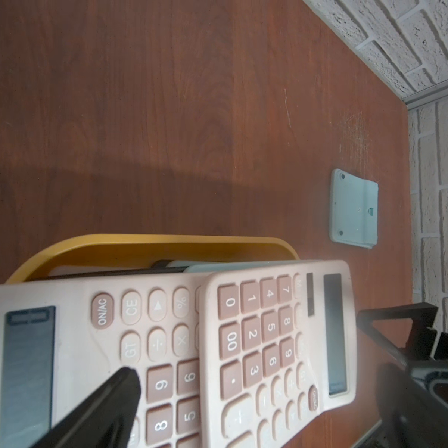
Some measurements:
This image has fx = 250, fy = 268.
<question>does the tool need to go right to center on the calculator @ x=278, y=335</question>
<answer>Yes.</answer>
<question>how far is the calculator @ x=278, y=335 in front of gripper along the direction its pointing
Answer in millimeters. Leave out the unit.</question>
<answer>64</answer>
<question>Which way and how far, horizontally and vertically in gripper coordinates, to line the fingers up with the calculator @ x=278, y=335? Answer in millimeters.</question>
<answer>13 to the right / 53 down</answer>
